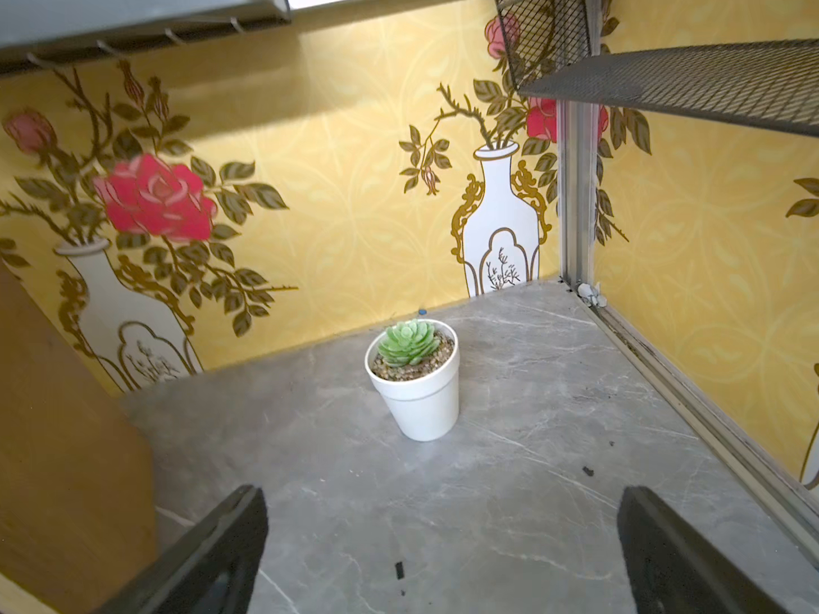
Measured sideways from the fingers, the position of the white pot at (419, 389) is 0.7 inches left.
In the gripper's forward direction, the gap from the tips to the white pot at (419, 389) measures 8.2 inches.
